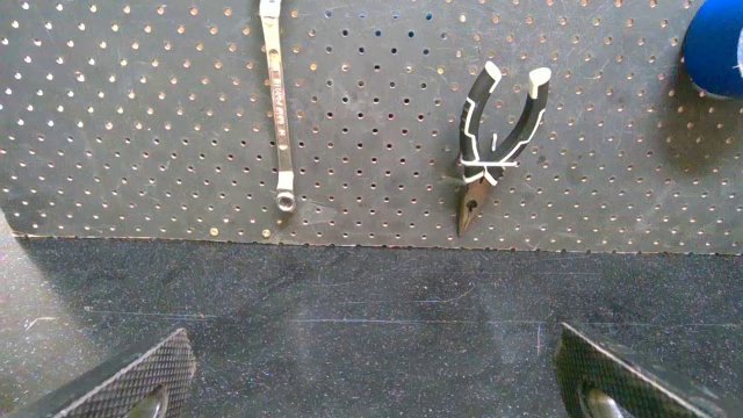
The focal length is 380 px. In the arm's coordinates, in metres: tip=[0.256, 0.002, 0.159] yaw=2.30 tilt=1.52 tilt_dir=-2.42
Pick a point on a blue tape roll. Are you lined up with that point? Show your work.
Blue tape roll: at (714, 47)
Where the gripper would land, going straight down: below the picture
Gap right in the picture ≈ 0.242 m
Gap up in the picture ≈ 0.249 m
Picture right, in the arm's axes = (cos(yaw), sin(yaw)) = (cos(2.30), sin(2.30)) = (-0.666, 0.746)
Picture up, in the arm's axes = (-sin(yaw), cos(yaw)) = (-0.746, -0.666)
Move = gap right · picture right + gap up · picture up = 0.242 · (-0.666, 0.746) + 0.249 · (-0.746, -0.666) = (-0.347, 0.015) m
Goal = tip + move = (0.256, 0.002) + (-0.347, 0.015) = (-0.091, 0.017) m
Distance to move = √((-0.347)² + 0.015²) = 0.347 m
Lined up (within 0.02 m)? 0.347 ≥ 0.02, so no
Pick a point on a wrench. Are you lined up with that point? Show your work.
Wrench: at (276, 105)
Where the gripper would land, going straight down: below the picture
Gap right in the picture ≈ -0.085 m
Gap up in the picture ≈ 0.235 m
Picture right, in the arm's axes = (cos(yaw), sin(yaw)) = (cos(2.30), sin(2.30)) = (-0.666, 0.746)
Picture up, in the arm's axes = (-sin(yaw), cos(yaw)) = (-0.746, -0.666)
Move = gap right · picture right + gap up · picture up = -0.085 · (-0.666, 0.746) + 0.235 · (-0.746, -0.666) = (-0.119, -0.220) m
Goal = tip + move = (0.256, 0.002) + (-0.119, -0.220) = (0.137, -0.218) m
Distance to move = √((-0.119)² + (-0.220)²) = 0.250 m
Lined up (within 0.02 m)? 0.250 ≥ 0.02, so no
